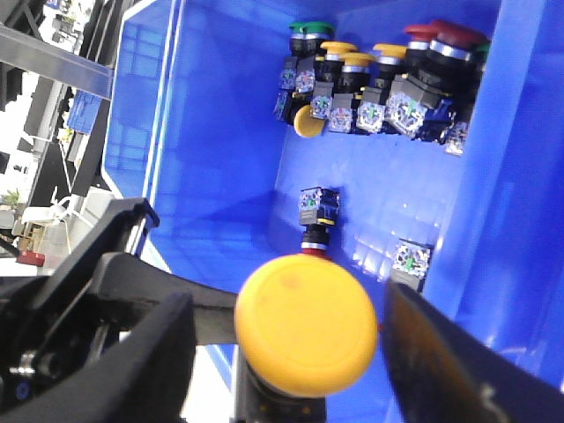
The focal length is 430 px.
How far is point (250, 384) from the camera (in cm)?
11.9
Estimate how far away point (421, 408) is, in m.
0.09
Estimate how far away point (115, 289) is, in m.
0.17
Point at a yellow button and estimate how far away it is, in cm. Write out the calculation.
Position in the image: (306, 326)
Endpoints: (272, 260), (340, 390)
Apparent size = √((340 - 272)² + (390 - 260)²) = 147 px
True size ≈ 3.6 cm
Depth = focal length · true size / apparent size = 430 · 3.6 / 147 = 10.5 cm
